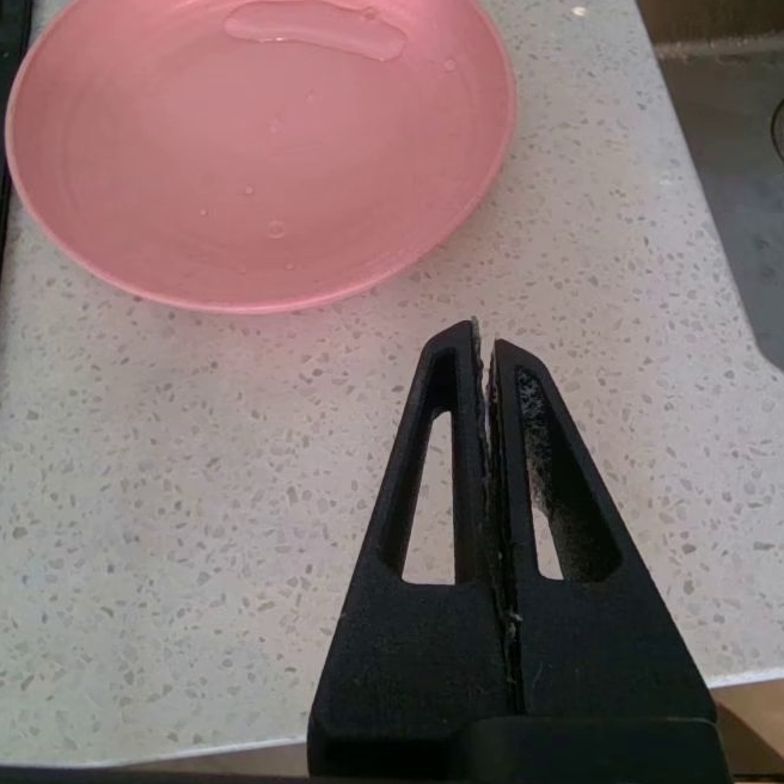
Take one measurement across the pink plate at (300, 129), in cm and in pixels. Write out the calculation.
Actual size: about 20.4 cm
Edges: (5, 129), (513, 129)
Size in pixels = 513 - 5 = 508 px
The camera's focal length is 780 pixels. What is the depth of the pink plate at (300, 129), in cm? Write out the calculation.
Depth = focal length * actual size / size in pixels = 780 * 20.4 / 508 = 31.3 cm
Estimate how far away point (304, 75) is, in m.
0.359
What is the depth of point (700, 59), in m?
0.645
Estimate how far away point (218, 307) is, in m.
0.281
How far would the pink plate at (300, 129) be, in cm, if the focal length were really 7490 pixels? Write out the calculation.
Depth = focal length * actual size / size in pixels = 7490 * 20.4 / 508 = 300.8 cm
